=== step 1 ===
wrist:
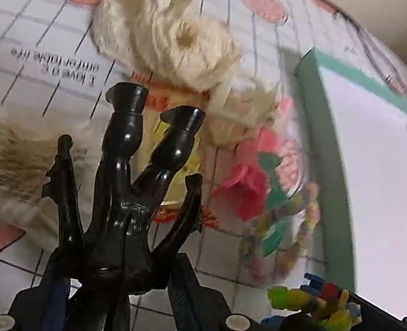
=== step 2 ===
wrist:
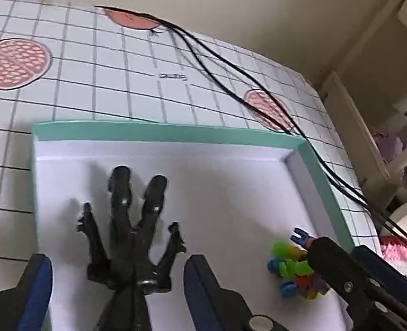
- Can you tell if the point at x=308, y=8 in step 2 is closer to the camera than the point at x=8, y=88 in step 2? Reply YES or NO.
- NO.
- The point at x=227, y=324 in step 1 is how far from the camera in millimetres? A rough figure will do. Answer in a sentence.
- The distance from the camera to the point at x=227, y=324 in step 1 is 76 millimetres.
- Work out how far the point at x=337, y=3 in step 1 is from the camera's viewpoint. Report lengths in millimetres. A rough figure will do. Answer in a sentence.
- Relative to the camera, the point at x=337, y=3 in step 1 sits at a depth of 489 millimetres.
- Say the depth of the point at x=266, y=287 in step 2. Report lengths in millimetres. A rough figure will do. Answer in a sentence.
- The camera sees the point at x=266, y=287 in step 2 at a depth of 212 millimetres.
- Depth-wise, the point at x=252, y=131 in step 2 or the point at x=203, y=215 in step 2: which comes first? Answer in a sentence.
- Comparing the point at x=252, y=131 in step 2 and the point at x=203, y=215 in step 2, the smaller distance from the camera belongs to the point at x=203, y=215 in step 2.
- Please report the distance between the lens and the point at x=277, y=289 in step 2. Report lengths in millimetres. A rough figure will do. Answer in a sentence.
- Looking through the camera, the point at x=277, y=289 in step 2 is about 216 millimetres away.
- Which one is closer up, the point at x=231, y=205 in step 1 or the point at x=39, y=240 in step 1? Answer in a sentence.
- Of the point at x=39, y=240 in step 1 and the point at x=231, y=205 in step 1, the one nearer the lens is the point at x=39, y=240 in step 1.
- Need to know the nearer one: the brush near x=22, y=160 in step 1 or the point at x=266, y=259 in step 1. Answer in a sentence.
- Checking the brush near x=22, y=160 in step 1 against the point at x=266, y=259 in step 1, the one with less depth is the brush near x=22, y=160 in step 1.
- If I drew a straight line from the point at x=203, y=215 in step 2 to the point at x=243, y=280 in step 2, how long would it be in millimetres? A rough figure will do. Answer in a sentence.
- From the point at x=203, y=215 in step 2 to the point at x=243, y=280 in step 2 it is 52 millimetres.
